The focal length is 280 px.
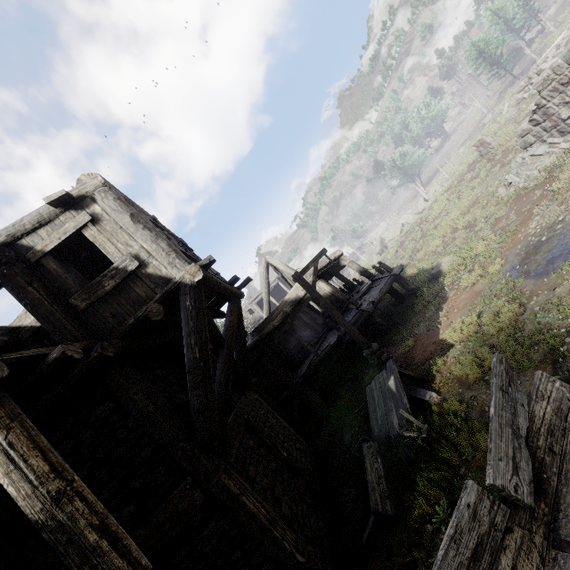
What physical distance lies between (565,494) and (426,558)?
264 cm

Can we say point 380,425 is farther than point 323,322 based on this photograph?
No

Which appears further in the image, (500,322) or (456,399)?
(500,322)

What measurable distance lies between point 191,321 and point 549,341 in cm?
606

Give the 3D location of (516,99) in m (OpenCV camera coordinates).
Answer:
(15.75, -12.65, 19.42)

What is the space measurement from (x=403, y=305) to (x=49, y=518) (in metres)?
15.1

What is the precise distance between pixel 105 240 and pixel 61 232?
793 millimetres

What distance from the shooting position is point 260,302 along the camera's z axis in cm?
4041

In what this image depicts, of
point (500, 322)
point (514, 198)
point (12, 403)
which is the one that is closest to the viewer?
point (12, 403)

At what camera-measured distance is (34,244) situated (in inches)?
213

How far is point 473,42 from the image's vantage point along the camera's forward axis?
4106cm

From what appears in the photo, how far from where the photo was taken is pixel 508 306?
21.0 ft

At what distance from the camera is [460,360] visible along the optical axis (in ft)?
20.9

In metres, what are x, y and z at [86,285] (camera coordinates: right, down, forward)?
(-3.80, 0.01, 5.47)

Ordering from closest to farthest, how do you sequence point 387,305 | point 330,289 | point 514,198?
point 514,198, point 330,289, point 387,305

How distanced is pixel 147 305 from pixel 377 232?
244ft

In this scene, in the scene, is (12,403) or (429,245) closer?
(12,403)

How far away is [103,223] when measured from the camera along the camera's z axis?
18.0ft

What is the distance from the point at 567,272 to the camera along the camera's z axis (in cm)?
590

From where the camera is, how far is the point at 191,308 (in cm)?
520

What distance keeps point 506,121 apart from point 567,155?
1291 centimetres

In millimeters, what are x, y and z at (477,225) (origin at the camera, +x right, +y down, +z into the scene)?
(8954, -2750, 13234)

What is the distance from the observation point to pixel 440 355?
24.7 feet
